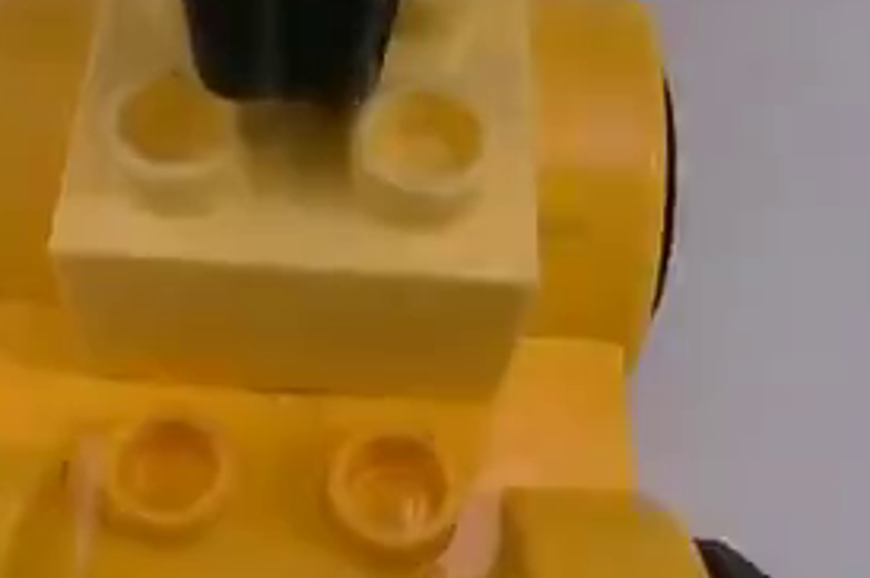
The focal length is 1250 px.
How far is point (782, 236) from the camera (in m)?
0.12
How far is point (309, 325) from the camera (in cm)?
8.4
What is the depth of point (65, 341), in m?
0.09
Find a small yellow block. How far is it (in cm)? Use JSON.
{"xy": [255, 249], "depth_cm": 8.0}
